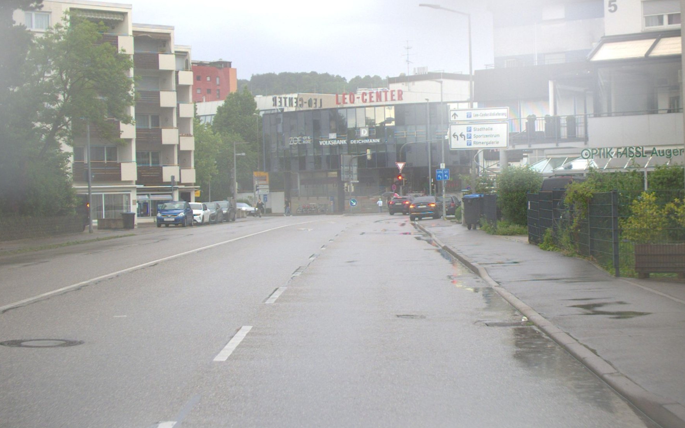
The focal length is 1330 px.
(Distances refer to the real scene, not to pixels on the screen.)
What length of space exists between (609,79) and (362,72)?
10331mm

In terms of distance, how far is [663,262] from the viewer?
831 inches

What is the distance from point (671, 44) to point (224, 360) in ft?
145

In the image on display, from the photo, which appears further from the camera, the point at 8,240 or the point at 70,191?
the point at 70,191

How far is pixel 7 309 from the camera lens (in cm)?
1646

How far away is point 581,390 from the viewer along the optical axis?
10.1 metres

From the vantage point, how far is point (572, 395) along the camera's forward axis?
987cm

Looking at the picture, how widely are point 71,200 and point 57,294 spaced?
127 feet

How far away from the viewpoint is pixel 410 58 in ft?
165

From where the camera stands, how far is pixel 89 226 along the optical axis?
58.9 meters

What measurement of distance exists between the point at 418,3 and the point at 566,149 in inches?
581

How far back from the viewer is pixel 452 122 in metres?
50.7

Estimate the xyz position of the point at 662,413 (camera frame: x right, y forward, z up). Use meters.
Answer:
(2.06, 8.59, -1.28)

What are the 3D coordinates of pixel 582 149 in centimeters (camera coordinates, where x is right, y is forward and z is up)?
(1102, 6131, 296)

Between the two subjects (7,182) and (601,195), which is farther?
(7,182)

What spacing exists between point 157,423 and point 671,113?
45811 millimetres

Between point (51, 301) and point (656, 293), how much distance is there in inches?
316

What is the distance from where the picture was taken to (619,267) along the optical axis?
23.1 meters

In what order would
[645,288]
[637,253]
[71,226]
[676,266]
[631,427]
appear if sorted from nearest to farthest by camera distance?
[631,427]
[645,288]
[676,266]
[637,253]
[71,226]

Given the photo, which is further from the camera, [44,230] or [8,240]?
[44,230]

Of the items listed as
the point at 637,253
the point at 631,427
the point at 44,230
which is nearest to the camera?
the point at 631,427

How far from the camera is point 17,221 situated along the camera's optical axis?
47973mm

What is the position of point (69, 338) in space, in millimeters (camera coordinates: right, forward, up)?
(-2742, 13432, -1242)
